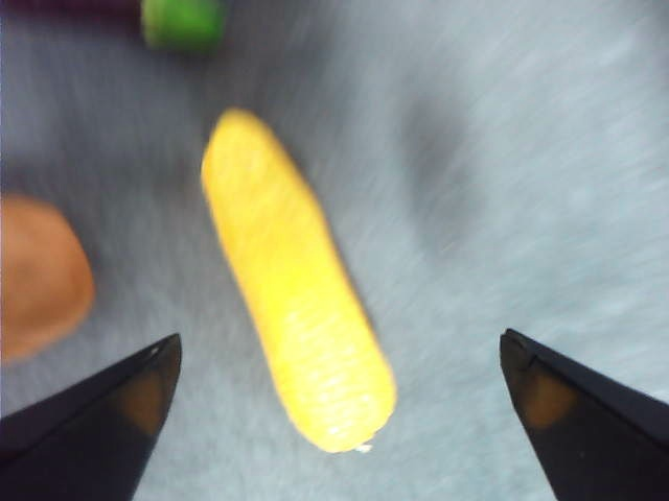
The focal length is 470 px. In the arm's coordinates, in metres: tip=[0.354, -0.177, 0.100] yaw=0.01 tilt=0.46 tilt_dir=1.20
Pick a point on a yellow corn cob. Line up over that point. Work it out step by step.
Yellow corn cob: pixel (298, 282)
Going straight down, the gripper lands at: (323, 333)
Error right in the picture ≈ -0.009 m
Error up in the picture ≈ 0.019 m
Picture right, in the arm's axes = (cos(yaw), sin(yaw)) = (cos(0.01), sin(0.01)) = (1.000, 0.010)
Picture up, in the arm's axes = (-sin(yaw), cos(yaw)) = (-0.010, 1.000)
Move = error right × picture right + error up × picture up = -0.009 × (1.000, 0.010) + 0.019 × (-0.010, 1.000) = (-0.009, 0.019) m
Goal = tip + move = (0.354, -0.177) + (-0.009, 0.019) = (0.345, -0.158) m
Length of the move = √((-0.009)² + 0.019²) = 0.021 m
Lined up to begin with (within 0.02 m)? 0.021 ≥ 0.02, so no
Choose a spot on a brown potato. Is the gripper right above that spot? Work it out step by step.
Brown potato: pixel (37, 273)
Going straight down, the gripper lands at: (323, 333)
Error right in the picture ≈ -0.090 m
Error up in the picture ≈ 0.022 m
Picture right, in the arm's axes = (cos(yaw), sin(yaw)) = (cos(0.01), sin(0.01)) = (1.000, 0.010)
Picture up, in the arm's axes = (-sin(yaw), cos(yaw)) = (-0.010, 1.000)
Move = error right × picture right + error up × picture up = -0.090 × (1.000, 0.010) + 0.022 × (-0.010, 1.000) = (-0.090, 0.021) m
Goal = tip + move = (0.354, -0.177) + (-0.090, 0.021) = (0.264, -0.156) m
Length of the move = √((-0.090)² + 0.021²) = 0.092 m
Lined up (within 0.02 m)? 0.092 ≥ 0.02, so no
